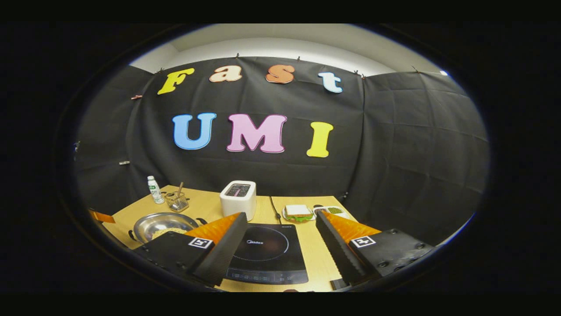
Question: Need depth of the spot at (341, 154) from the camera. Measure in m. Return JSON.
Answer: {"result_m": 0.925}

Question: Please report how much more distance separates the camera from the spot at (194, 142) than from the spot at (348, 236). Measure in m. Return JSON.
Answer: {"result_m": 0.715}

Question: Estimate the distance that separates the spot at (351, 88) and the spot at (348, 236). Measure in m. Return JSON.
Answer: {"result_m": 1.217}

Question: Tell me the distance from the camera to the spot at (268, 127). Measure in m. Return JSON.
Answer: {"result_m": 0.824}

